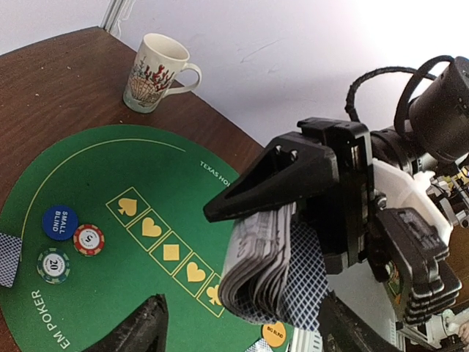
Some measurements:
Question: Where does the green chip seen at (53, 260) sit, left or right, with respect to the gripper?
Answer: left

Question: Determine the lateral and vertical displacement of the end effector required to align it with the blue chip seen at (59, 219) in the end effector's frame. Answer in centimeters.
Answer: left by 23.0 cm, down by 5.9 cm

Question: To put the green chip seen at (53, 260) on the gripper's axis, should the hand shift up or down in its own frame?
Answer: down

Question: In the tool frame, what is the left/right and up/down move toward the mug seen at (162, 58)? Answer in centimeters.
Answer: left by 13.7 cm, up by 12.4 cm

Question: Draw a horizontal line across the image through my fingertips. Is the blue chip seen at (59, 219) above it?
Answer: yes

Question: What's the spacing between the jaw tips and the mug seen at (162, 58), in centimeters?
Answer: 39.1 cm

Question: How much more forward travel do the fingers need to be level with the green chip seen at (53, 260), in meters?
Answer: 0.090 m

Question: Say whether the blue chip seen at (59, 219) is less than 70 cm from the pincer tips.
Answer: yes

